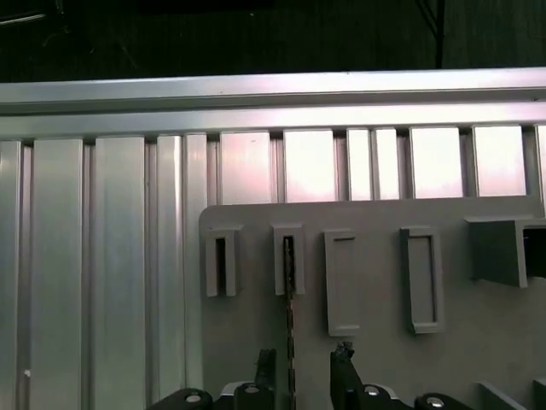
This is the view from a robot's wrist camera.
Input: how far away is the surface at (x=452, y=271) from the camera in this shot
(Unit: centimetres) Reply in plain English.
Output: Along the camera's viewing axis, the surface at (x=452, y=271) is 20.0 centimetres out.
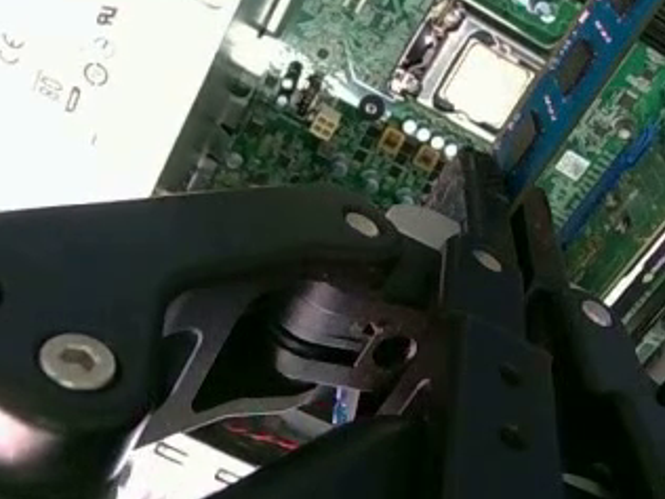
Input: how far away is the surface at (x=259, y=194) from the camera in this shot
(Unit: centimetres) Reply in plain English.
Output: Along the camera's viewing axis, the surface at (x=259, y=194) is 11.2 centimetres out.
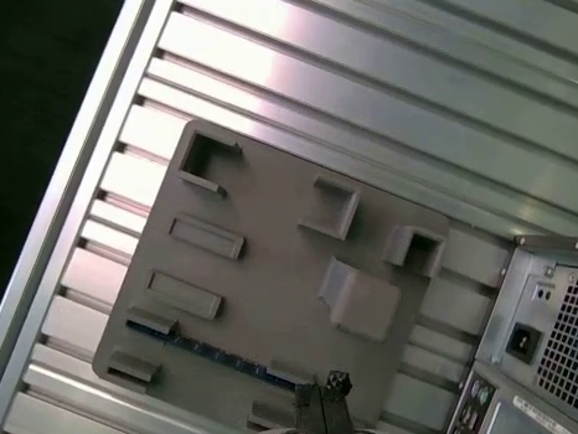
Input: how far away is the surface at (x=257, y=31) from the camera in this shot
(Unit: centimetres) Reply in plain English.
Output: Along the camera's viewing axis, the surface at (x=257, y=31) is 38.3 centimetres out.
